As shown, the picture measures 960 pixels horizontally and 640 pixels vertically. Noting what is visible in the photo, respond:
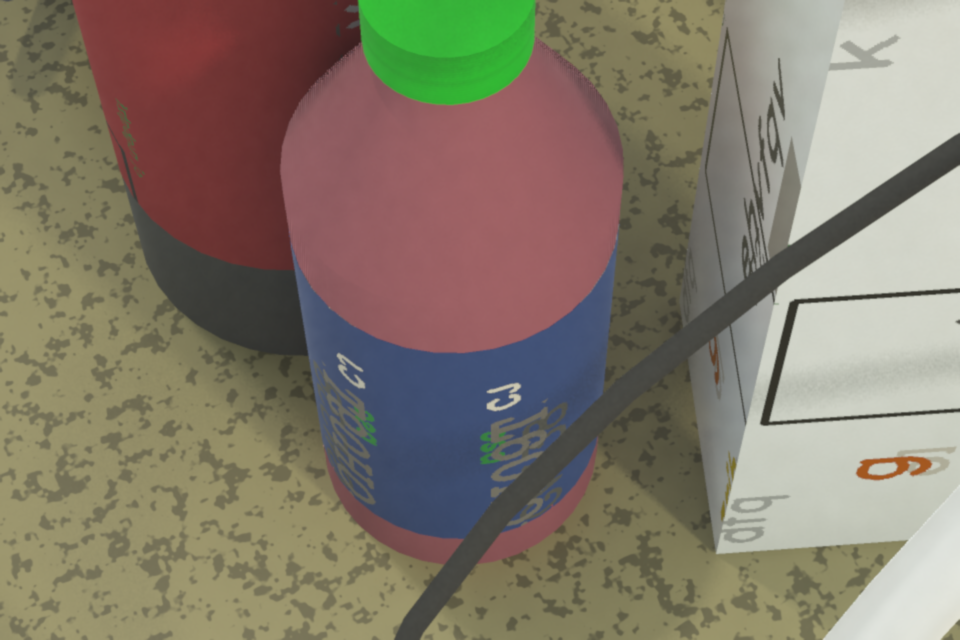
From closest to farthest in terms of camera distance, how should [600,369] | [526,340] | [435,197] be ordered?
[435,197] → [526,340] → [600,369]

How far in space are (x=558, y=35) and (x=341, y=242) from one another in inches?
7.63

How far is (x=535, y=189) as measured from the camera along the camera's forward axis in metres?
0.36

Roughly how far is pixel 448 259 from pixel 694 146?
0.587 ft

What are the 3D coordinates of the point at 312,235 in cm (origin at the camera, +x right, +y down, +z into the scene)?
(-3.1, -1.6, 37.4)

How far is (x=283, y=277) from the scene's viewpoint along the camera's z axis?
46.6 cm

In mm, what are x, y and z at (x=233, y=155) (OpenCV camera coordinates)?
(-52, -34, 425)

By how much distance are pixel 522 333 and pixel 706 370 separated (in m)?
0.09

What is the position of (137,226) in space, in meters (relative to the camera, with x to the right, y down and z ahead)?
(-0.083, -0.023, 0.493)

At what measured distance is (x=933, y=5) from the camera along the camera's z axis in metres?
0.30

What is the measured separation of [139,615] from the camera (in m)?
0.46

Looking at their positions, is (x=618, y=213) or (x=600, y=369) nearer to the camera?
(x=618, y=213)

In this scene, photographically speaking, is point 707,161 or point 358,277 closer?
point 358,277

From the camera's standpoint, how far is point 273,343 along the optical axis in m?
0.49

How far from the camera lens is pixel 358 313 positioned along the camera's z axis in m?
0.38

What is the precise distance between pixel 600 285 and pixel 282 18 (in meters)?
0.08

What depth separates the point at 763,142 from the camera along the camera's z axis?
371 mm

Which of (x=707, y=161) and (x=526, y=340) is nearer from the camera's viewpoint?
(x=526, y=340)

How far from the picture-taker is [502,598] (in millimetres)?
465

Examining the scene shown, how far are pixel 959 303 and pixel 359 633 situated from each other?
6.36 inches

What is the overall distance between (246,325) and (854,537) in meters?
0.15

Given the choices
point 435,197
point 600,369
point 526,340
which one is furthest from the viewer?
point 600,369

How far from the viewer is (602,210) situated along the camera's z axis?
1.232ft
